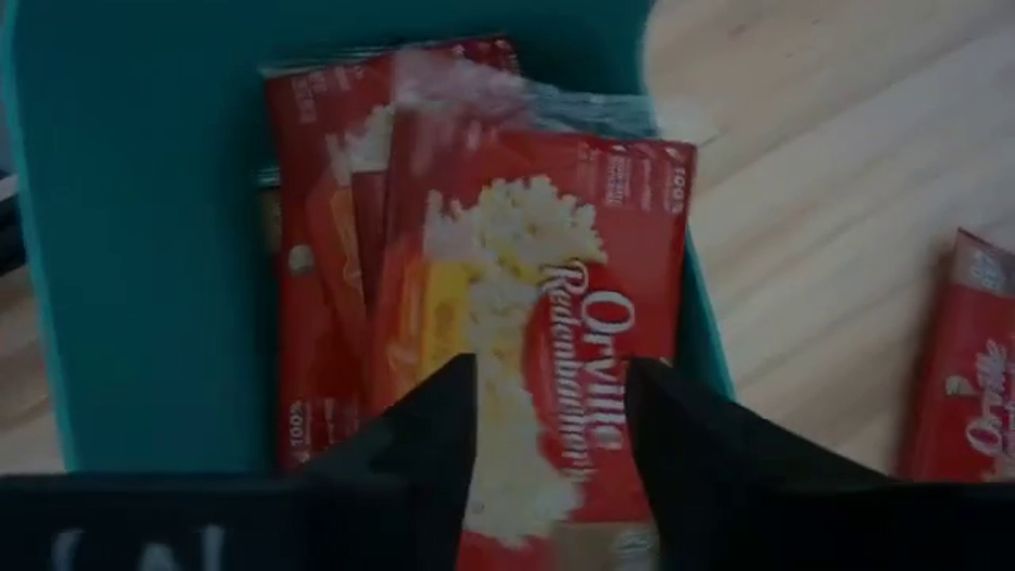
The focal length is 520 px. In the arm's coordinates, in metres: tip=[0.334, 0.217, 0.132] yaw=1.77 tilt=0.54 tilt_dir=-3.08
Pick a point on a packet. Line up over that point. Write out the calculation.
Packet: at (530, 283)
Going straight down, the gripper lands at: (529, 383)
Offset right in the image ≈ 0.000 m
Offset up in the image ≈ 0.031 m
Image right, in the arm's axes = (cos(yaw), sin(yaw)) = (cos(1.77), sin(1.77)) = (-0.198, 0.980)
Image up, in the arm's axes = (-sin(yaw), cos(yaw)) = (-0.980, -0.198)
Move = offset right × image right + offset up × image up = 0.000 × (-0.198, 0.980) + 0.031 × (-0.980, -0.198) = (-0.030, -0.006) m
Target = tip + move = (0.334, 0.217) + (-0.030, -0.006) = (0.304, 0.211) m
Distance to move = √((-0.030)² + (-0.006)²) = 0.031 m
Already lined up (within 0.02 m)? 0.031 ≥ 0.02, so no
